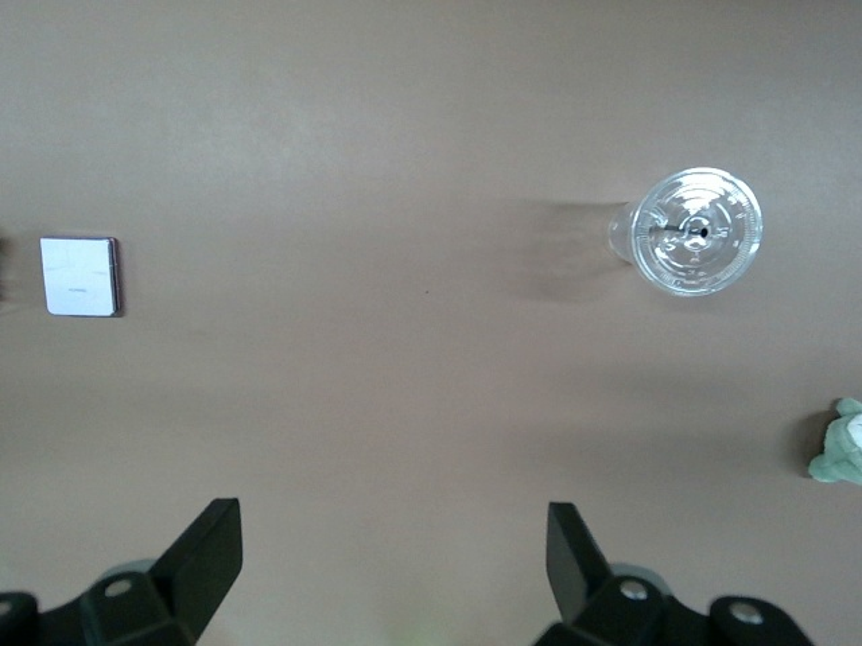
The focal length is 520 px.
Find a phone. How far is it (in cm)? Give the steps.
Location: (81, 277)
Edges: (80, 237), (80, 316)
Span in the image = 316 − 237 = 79 px
True span ≈ 8.7 cm
Distance = focal length × true span ÷ span in the image = 520 × 8.7 ÷ 79 = 57.3 cm
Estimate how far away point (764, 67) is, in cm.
50.6
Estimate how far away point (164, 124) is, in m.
0.547
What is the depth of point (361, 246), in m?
0.559
